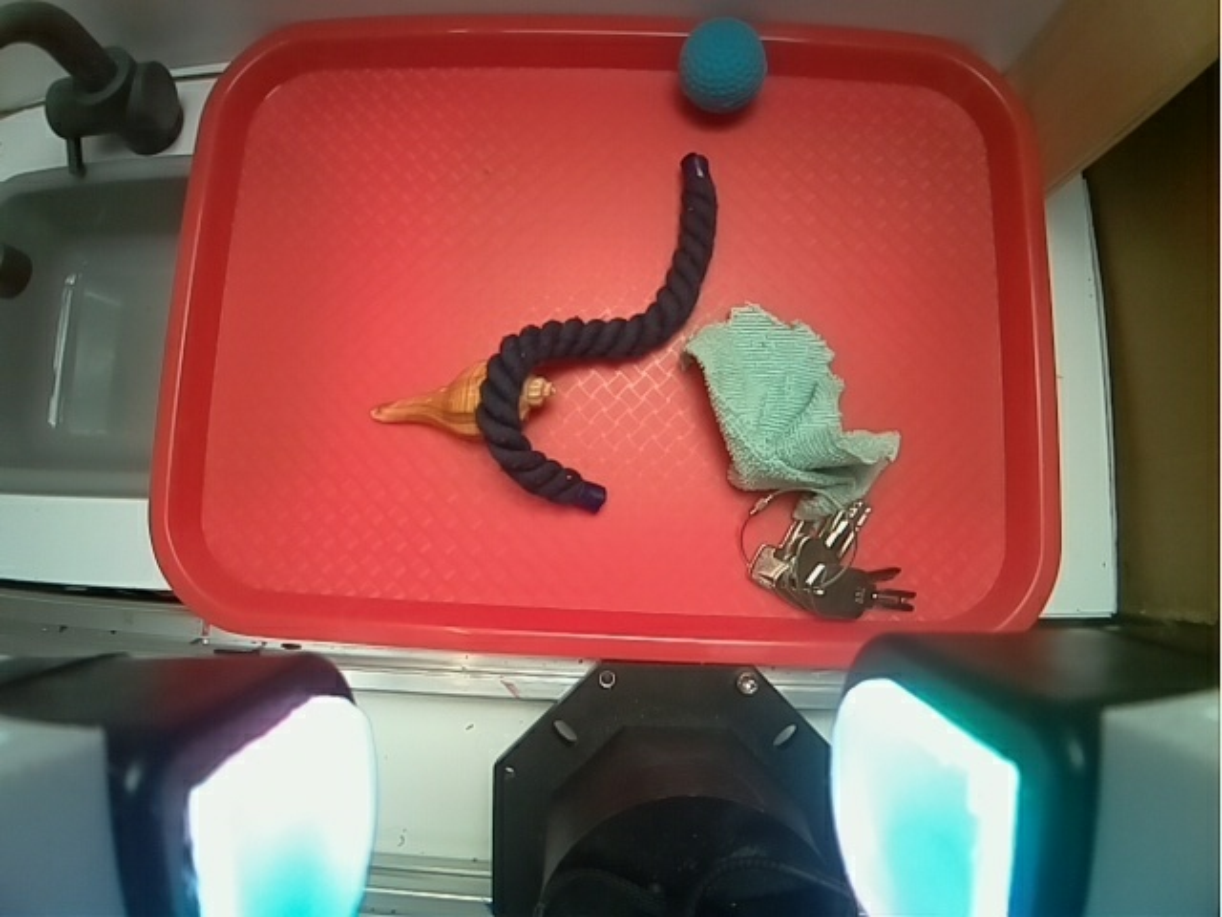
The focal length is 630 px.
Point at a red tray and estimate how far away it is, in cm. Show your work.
Location: (380, 153)
Endpoints: (171, 323), (1050, 357)
Size in the image = sqrt((1050 - 171)^2 + (357 - 323)^2) = 880 px
Actual size ≈ 41.3 cm
Distance from the camera = focal length * actual size / size in the image = 630 * 41.3 / 880 = 29.6 cm
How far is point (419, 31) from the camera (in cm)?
30.9
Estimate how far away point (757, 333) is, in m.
0.279
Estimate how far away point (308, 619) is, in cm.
27.8
